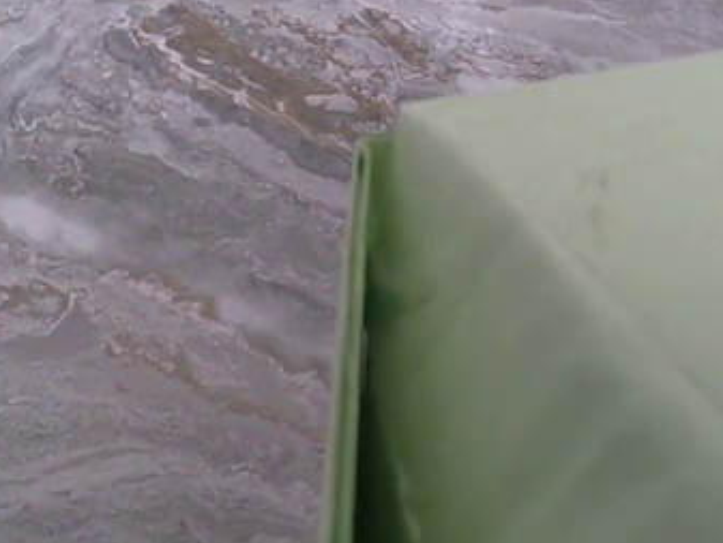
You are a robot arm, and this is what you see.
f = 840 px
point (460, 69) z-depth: 11.5 in
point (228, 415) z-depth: 7.8 in
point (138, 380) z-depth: 7.8 in
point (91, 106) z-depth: 9.6 in
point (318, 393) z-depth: 8.2 in
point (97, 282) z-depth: 8.3 in
